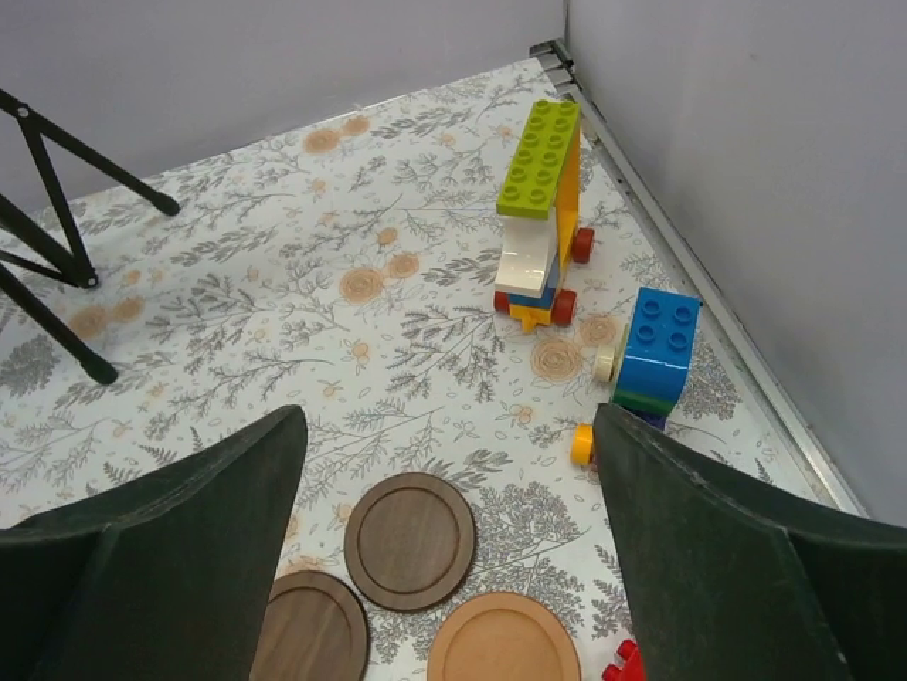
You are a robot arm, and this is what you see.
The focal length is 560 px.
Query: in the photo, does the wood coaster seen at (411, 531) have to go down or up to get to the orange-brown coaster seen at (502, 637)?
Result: Down
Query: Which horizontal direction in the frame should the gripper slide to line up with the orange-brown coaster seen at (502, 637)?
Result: Right
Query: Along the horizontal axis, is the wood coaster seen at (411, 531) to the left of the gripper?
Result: Yes
